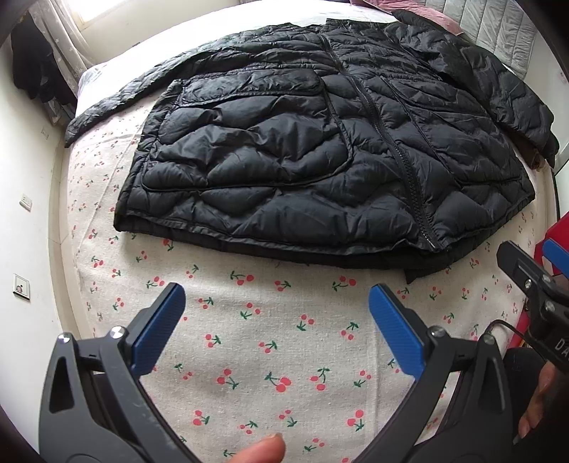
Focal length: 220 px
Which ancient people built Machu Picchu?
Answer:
The Inca built Machu Picchu.
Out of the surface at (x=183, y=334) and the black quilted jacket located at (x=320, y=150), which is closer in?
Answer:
surface at (x=183, y=334)
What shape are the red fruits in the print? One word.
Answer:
Round
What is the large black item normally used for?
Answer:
Keeping someone warm
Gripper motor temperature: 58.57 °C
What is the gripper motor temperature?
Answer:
58.57 °C
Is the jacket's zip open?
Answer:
No, it's closed.
